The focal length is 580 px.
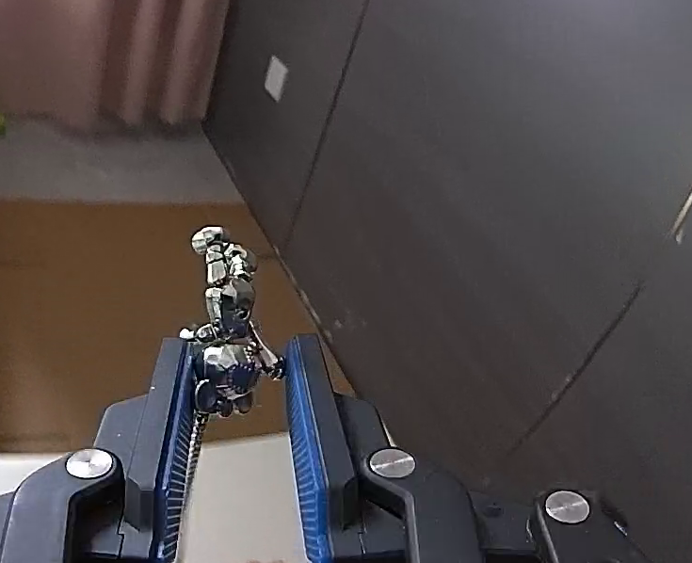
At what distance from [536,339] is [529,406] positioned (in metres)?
0.097

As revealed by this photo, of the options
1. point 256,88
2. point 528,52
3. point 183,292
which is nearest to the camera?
point 528,52

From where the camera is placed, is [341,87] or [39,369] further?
[341,87]

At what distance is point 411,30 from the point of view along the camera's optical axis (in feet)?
3.072

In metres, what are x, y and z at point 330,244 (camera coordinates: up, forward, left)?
(0.076, 1.203, 0.031)

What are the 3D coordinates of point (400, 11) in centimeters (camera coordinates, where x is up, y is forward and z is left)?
(47.3, 95.5, -11.1)

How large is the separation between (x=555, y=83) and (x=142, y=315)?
0.866 meters

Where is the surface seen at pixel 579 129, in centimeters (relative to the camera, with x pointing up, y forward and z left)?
(18.4, 69.5, -31.0)

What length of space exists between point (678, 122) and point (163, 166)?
1.333m

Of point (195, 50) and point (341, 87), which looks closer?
point (341, 87)

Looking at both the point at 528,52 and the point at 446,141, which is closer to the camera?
the point at 528,52

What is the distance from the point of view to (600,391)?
2.276ft

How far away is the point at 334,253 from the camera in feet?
3.930

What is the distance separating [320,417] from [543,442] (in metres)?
0.765

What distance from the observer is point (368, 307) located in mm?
1108

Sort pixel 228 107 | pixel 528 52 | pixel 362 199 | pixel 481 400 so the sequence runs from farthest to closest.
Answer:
pixel 228 107, pixel 362 199, pixel 481 400, pixel 528 52

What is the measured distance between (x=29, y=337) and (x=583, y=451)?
94.1 centimetres

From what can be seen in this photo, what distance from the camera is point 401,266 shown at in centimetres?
102.0

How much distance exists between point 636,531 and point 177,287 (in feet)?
3.255

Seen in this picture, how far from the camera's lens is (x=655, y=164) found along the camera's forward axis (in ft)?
2.002

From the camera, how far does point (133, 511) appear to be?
0.070 metres

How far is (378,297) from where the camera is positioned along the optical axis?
1.082 meters

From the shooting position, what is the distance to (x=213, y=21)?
1512 mm
